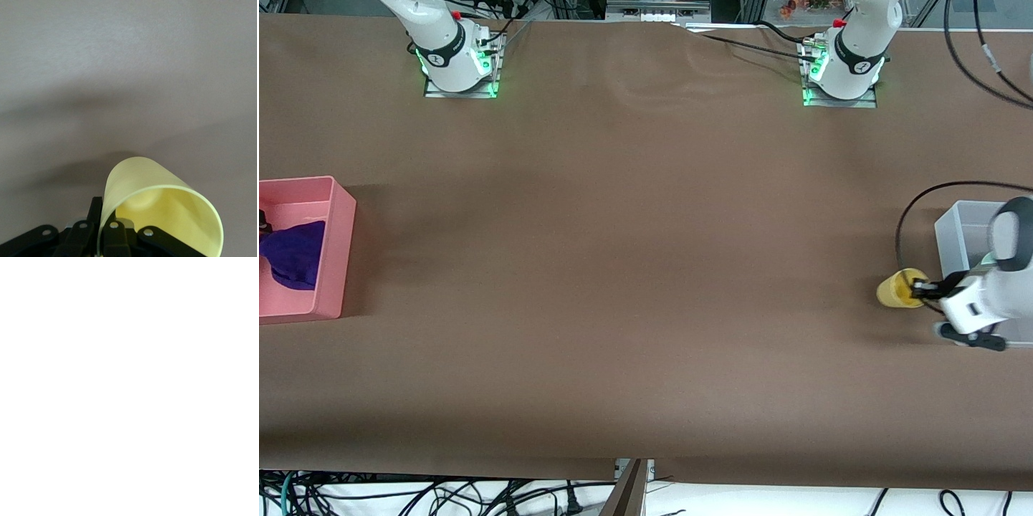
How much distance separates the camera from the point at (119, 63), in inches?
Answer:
7.9
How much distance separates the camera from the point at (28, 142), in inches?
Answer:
8.0
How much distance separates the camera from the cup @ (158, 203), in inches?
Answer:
8.0
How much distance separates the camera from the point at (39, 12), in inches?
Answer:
6.9
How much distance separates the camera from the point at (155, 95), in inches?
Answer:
8.5
